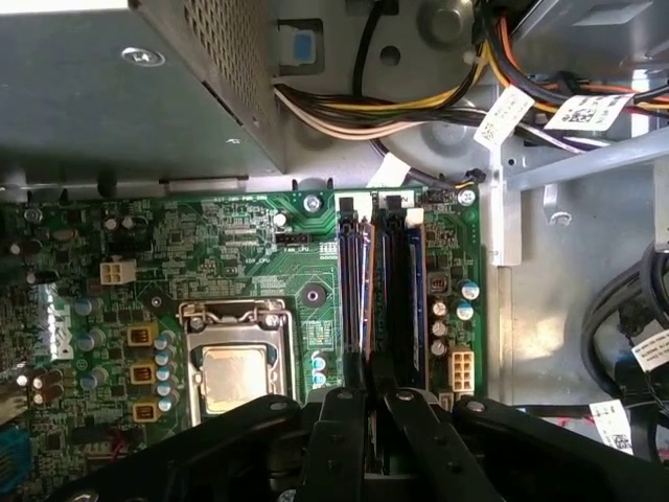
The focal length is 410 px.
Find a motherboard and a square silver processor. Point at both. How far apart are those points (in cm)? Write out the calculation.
Motherboard: pixel (154, 314), depth ≈ 19.7 cm
Square silver processor: pixel (235, 371), depth ≈ 19.5 cm
Difference across the image ≈ 4.8 cm
Depth difference = 19.7 - 19.5 = 0.2 cm
Straight-line distance = √(difference across the image² + depth difference²) = √(4.8² + 0.2²) = 4.8 cm
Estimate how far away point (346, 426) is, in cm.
9.8
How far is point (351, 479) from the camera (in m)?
0.076
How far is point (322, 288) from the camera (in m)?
0.196
